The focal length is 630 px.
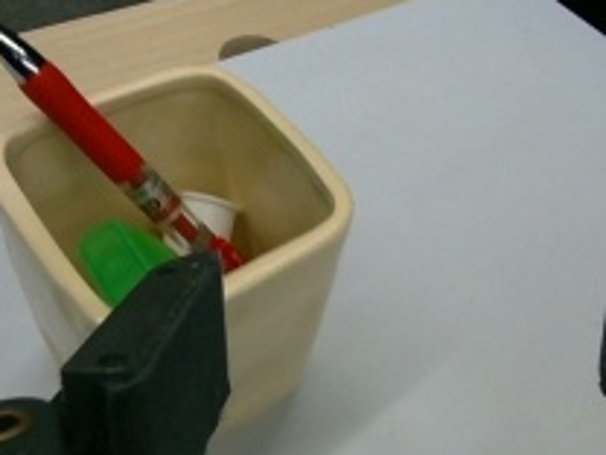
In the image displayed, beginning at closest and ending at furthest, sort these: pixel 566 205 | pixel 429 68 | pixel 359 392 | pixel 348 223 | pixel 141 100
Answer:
1. pixel 348 223
2. pixel 141 100
3. pixel 359 392
4. pixel 566 205
5. pixel 429 68

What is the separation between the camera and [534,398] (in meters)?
0.277

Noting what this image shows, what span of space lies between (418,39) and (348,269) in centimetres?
21.1

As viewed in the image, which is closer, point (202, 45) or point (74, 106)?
point (74, 106)

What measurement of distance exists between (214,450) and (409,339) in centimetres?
10.0

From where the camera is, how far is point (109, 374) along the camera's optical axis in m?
0.069

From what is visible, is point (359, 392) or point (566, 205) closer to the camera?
point (359, 392)

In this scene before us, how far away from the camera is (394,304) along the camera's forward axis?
0.983 feet

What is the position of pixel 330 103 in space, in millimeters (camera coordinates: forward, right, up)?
(387, 18, 75)

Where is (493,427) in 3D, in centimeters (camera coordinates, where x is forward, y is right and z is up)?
(26.6, 8.3, -8.7)

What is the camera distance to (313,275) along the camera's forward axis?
0.610 feet

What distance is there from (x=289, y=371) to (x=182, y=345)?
16.4 cm

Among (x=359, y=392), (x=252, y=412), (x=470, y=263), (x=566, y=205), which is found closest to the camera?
(x=252, y=412)

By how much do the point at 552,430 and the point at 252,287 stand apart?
177 millimetres

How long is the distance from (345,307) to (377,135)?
0.403 ft

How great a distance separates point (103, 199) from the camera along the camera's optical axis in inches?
8.73

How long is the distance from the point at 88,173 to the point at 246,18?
0.287 meters

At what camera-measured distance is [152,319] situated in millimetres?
81

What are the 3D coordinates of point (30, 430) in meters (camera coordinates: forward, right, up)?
(0.067, -0.028, -0.021)

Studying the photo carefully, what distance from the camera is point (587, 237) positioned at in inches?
13.55

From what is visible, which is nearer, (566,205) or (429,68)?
(566,205)

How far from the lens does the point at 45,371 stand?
0.260 metres

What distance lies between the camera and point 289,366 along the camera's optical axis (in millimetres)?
233
